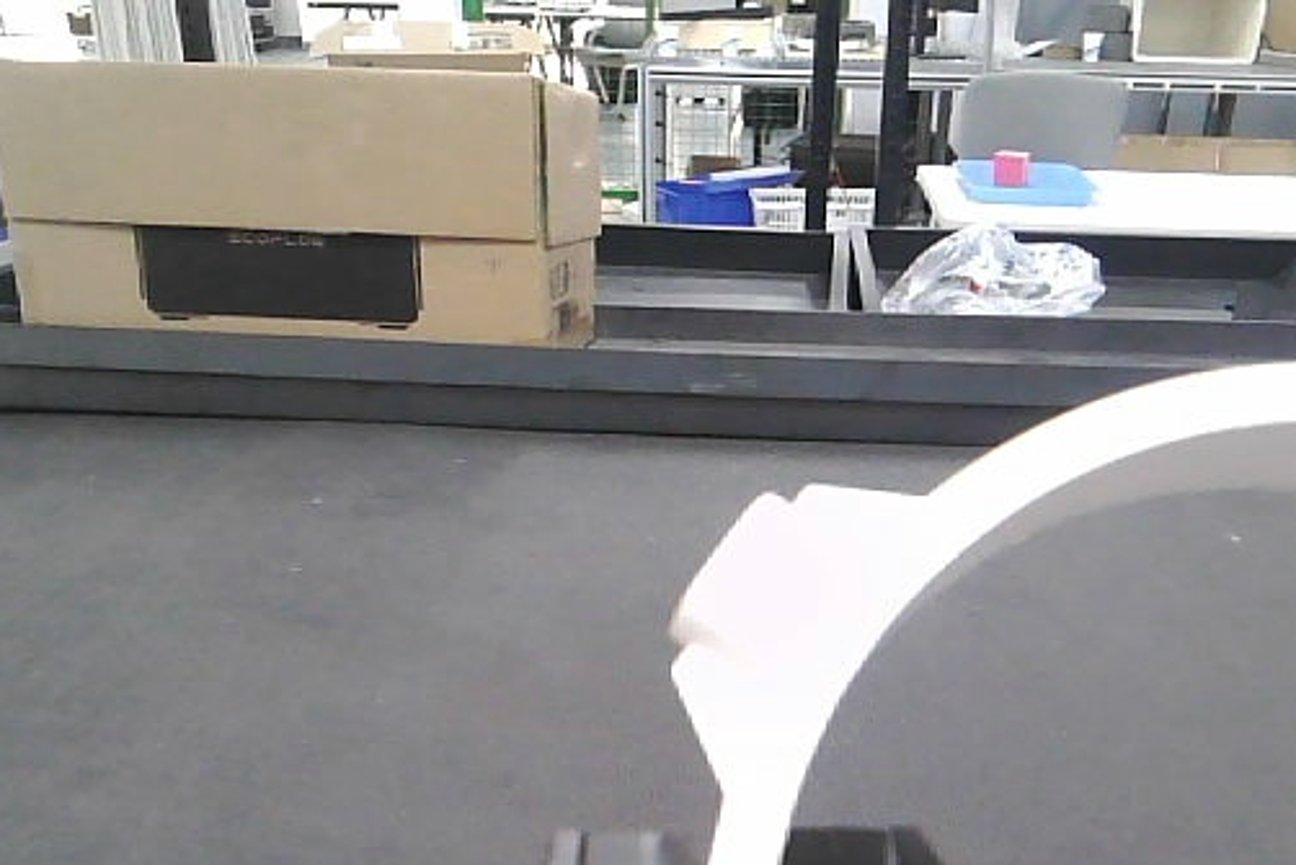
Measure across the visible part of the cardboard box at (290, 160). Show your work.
Actual size ~ 21.9 cm
Opposite edges: (285, 331), (294, 68)
Size in pixels = sqrt((294 - 285)**2 + (331 - 68)**2) = 263 px
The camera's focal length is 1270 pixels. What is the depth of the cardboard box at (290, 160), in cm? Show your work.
Distance from the camera = focal length * actual size / size in pixels = 1270 * 21.9 / 263 = 105.8 cm
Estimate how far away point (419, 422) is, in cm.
113.4
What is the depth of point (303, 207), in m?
1.077
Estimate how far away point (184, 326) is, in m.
1.120
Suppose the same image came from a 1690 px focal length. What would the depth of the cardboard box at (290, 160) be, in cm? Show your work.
Distance from the camera = focal length * actual size / size in pixels = 1690 * 21.9 / 263 = 140.7 cm
